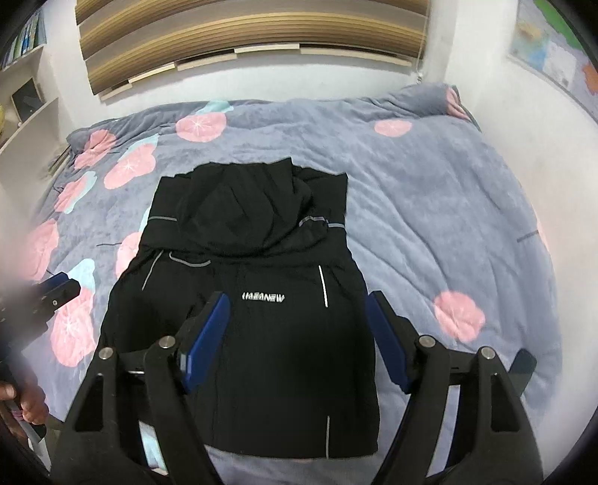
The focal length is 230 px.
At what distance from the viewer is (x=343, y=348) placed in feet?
0.969

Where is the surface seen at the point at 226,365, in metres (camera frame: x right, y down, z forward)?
(-0.097, 0.176, 0.280)

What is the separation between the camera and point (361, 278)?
35.6 cm

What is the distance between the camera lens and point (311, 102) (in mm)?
669

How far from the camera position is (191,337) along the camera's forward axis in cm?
7.5

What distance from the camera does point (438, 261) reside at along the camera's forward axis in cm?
37.0

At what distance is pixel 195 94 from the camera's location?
0.740m

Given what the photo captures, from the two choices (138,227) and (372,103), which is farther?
(372,103)

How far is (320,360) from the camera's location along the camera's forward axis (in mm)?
287

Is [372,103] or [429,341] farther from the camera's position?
[372,103]

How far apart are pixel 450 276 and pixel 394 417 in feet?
0.871

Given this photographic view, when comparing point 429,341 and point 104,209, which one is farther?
point 104,209

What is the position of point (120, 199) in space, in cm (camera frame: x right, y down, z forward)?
(-46.9, -10.9, 48.0)

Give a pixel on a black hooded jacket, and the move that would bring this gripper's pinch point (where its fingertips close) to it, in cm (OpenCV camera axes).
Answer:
(261, 299), offset (-5.3, 5.4, 21.5)

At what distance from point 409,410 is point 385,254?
37.4 cm

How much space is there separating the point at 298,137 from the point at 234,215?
0.345 m

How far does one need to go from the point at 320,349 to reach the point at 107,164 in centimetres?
84.9

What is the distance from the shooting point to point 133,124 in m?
0.671
